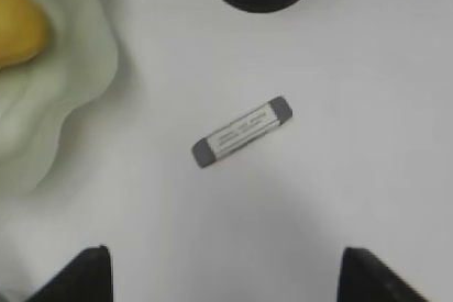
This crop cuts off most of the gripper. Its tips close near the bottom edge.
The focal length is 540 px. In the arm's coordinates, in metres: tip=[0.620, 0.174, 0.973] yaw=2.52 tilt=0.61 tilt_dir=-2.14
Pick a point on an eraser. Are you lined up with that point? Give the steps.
Eraser: at (272, 114)
Spot straight below the gripper: (230, 286)
Gap right in the image ≈ 0.026 m
Gap up in the image ≈ 0.102 m
Image right, in the arm's axes = (cos(yaw), sin(yaw)) = (cos(2.52), sin(2.52)) = (-0.813, 0.582)
Image up, in the arm's axes = (-sin(yaw), cos(yaw)) = (-0.582, -0.813)
Move = gap right · image right + gap up · image up = 0.026 · (-0.813, 0.582) + 0.102 · (-0.582, -0.813) = (-0.081, -0.068) m
Target = tip + move = (0.620, 0.174) + (-0.081, -0.068) = (0.539, 0.106) m
Distance to move = √((-0.081)² + (-0.068)²) = 0.106 m
Lined up (within 0.02 m)? 0.106 ≥ 0.02, so no
